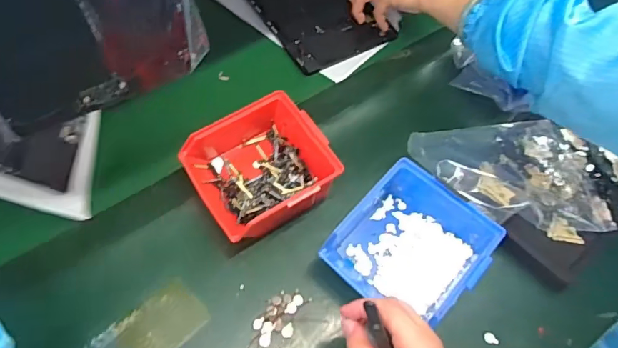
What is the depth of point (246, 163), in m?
0.473
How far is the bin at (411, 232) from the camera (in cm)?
46.6
